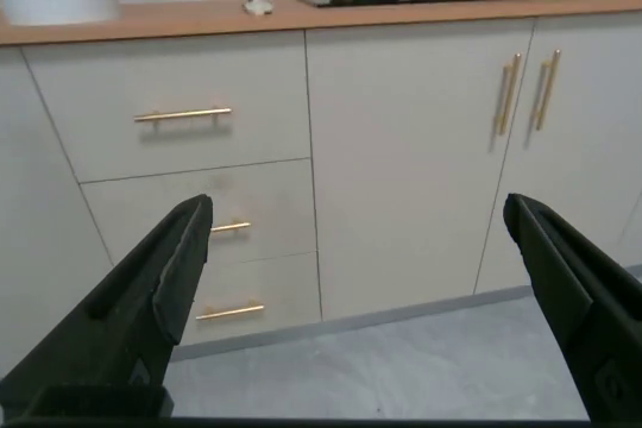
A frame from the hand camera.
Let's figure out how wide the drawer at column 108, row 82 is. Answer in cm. 22.8 cm
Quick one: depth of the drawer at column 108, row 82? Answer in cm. 60.6 cm
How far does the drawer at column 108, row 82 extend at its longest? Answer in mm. 410 mm
